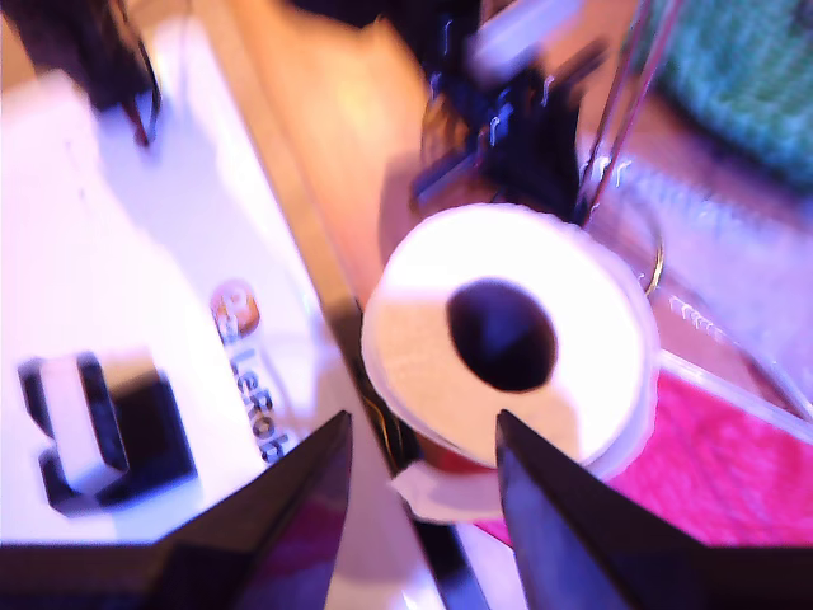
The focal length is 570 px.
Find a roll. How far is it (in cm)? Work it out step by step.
Position in the image: (419, 345)
Edges: (362, 334), (658, 334)
Apparent size = 658 - 362 = 296 px
Physical size: about 10.7 cm
Depth = focal length * physical size / apparent size = 570 * 10.7 / 296 = 20.6 cm
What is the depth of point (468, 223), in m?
0.217
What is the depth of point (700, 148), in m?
0.446
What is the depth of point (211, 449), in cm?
41.7
